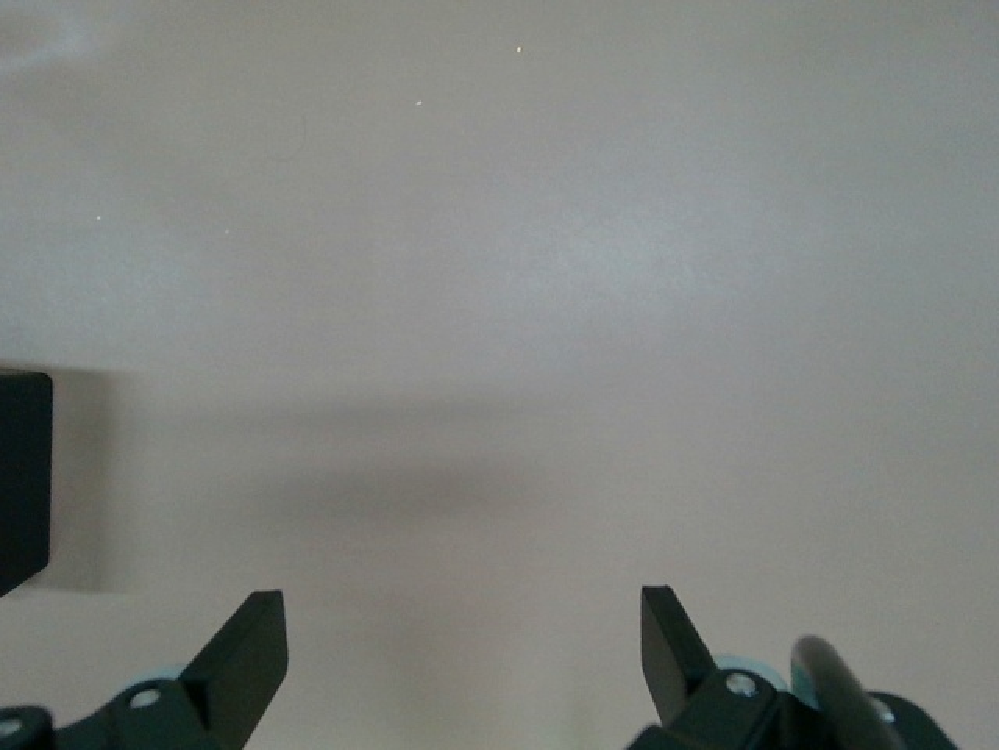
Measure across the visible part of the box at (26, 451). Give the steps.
True span ≈ 22.0 cm
Opposite edges: (26, 371), (26, 580)
Span in pixels = 580 − 371 = 209 px
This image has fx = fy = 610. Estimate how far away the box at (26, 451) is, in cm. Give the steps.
Depth = focal length × true span ÷ span in pixels = 610 × 22.0 ÷ 209 = 64.2 cm
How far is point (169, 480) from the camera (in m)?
0.660
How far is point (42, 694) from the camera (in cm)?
68.8
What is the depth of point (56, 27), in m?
0.616
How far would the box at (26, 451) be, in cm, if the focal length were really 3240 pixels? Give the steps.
Depth = focal length × true span ÷ span in pixels = 3240 × 22.0 ÷ 209 = 341.1 cm
